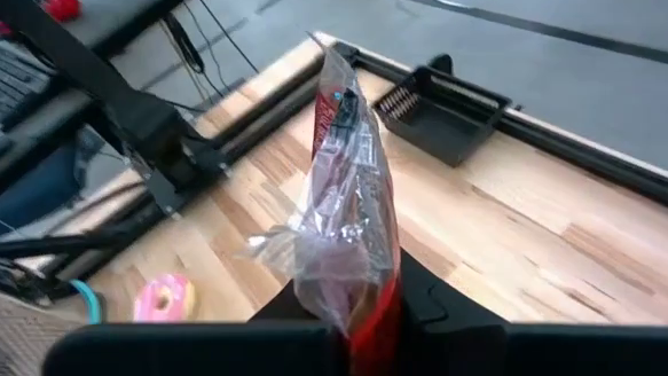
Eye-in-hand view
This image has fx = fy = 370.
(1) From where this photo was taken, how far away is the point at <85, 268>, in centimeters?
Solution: 54.9 cm
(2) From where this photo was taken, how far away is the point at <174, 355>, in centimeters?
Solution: 3.6 cm
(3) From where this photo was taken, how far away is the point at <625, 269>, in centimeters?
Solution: 38.2 cm
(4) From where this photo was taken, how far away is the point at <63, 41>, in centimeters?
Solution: 44.2 cm
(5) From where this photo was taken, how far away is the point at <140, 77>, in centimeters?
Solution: 275.4 cm
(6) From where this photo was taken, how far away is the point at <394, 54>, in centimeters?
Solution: 220.3 cm
